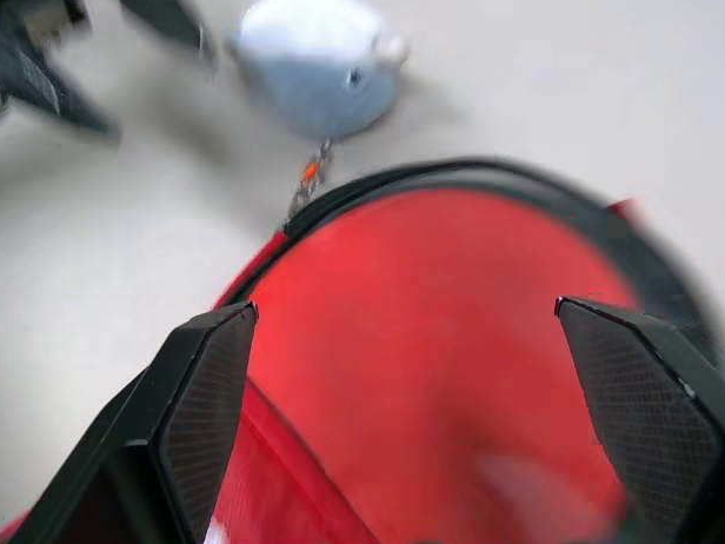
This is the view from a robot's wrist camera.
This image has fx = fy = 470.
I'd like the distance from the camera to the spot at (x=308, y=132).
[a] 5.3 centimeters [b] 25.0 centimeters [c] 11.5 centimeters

[b] 25.0 centimeters

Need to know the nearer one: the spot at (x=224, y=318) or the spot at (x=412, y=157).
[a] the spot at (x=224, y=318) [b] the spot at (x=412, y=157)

[a] the spot at (x=224, y=318)

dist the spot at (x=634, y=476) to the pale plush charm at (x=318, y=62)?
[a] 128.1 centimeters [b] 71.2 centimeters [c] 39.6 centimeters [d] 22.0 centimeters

[d] 22.0 centimeters

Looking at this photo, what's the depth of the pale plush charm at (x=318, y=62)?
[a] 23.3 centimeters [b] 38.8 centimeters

[a] 23.3 centimeters

